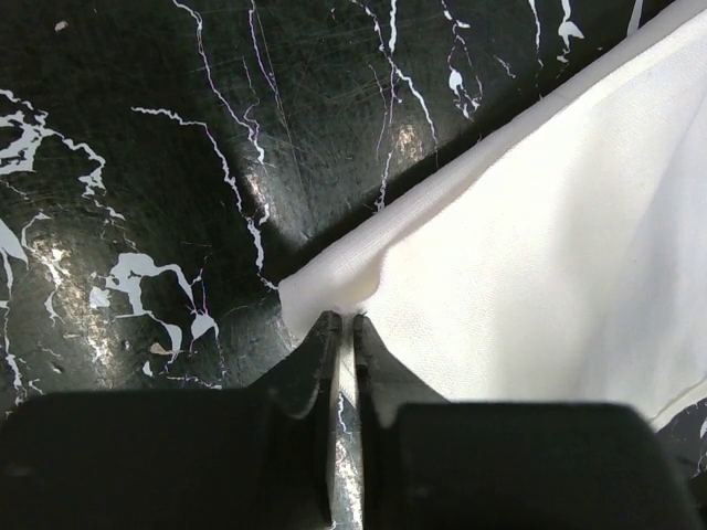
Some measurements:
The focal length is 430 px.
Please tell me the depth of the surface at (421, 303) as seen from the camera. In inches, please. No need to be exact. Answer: 7in
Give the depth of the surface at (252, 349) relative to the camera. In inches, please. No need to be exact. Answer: 7in
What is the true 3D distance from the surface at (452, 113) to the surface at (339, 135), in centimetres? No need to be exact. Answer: 5cm
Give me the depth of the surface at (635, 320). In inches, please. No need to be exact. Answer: 9in
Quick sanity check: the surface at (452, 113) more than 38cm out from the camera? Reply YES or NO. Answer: NO
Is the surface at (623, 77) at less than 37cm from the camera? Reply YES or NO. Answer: YES
